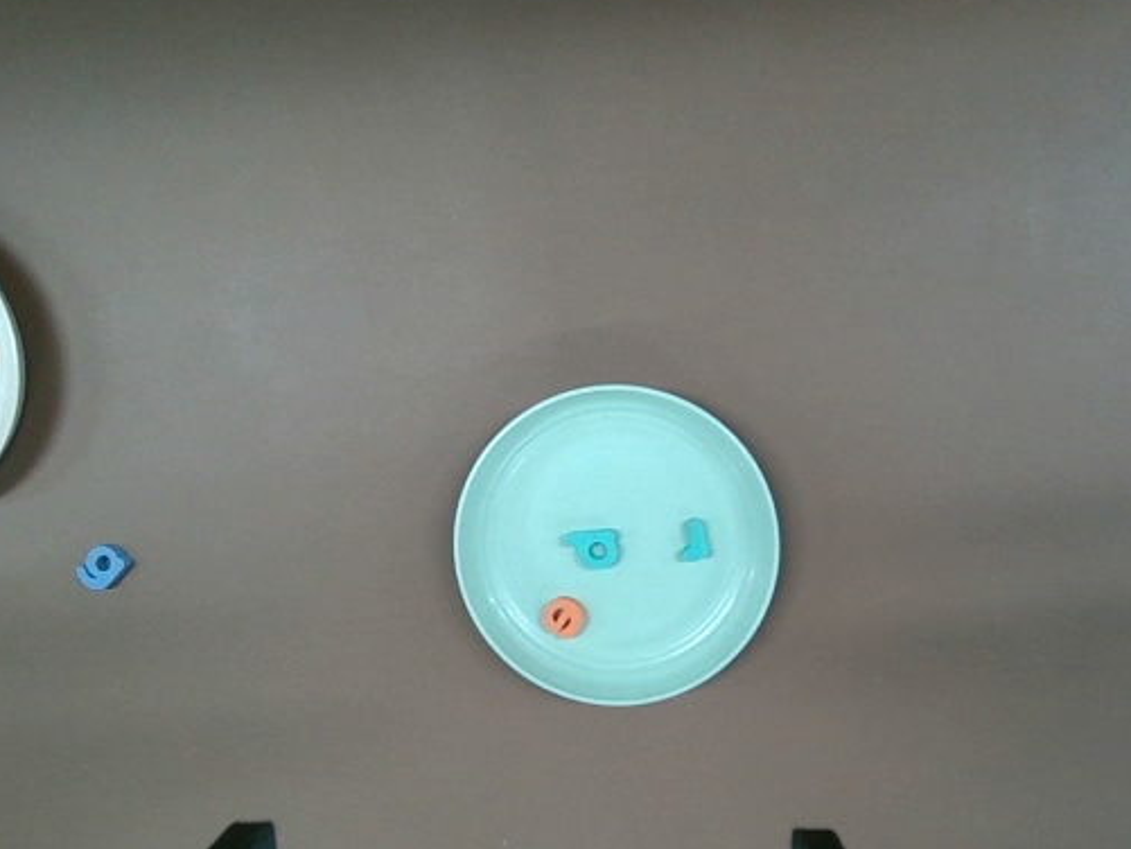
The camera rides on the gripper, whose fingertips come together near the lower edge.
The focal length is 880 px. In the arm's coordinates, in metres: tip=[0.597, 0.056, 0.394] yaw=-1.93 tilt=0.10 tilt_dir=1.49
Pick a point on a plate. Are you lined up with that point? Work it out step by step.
Plate: at (617, 527)
Where the gripper would land: (634, 535)
Error right in the image ≈ -0.011 m
Error up in the image ≈ 0.006 m
Image right, in the arm's axes = (cos(yaw), sin(yaw)) = (cos(-1.93), sin(-1.93)) = (-0.352, -0.936)
Image up, in the arm's axes = (-sin(yaw), cos(yaw)) = (0.936, -0.352)
Move = error right × image right + error up × image up = -0.011 × (-0.352, -0.936) + 0.006 × (0.936, -0.352) = (0.009, 0.008) m
New position = tip + move = (0.597, 0.056) + (0.009, 0.008) = (0.606, 0.064) m
Distance to move = √(0.009² + 0.008²) = 0.012 m
Lined up (within 0.02 m)? 0.012 < 0.02, so yes
